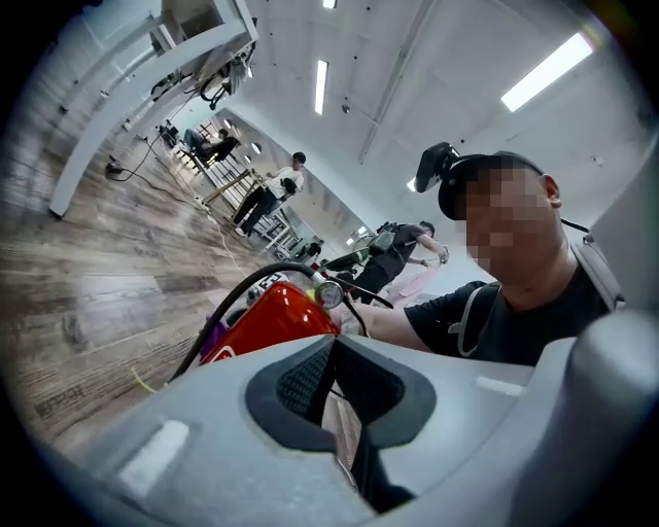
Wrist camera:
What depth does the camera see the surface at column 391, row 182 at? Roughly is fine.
Around 348 centimetres.
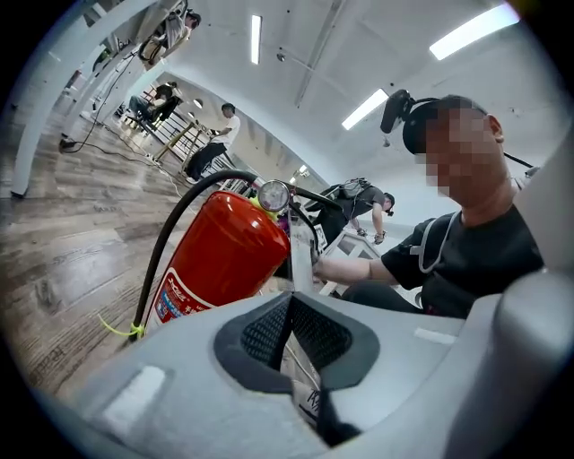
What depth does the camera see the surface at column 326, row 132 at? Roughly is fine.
Around 329 centimetres.
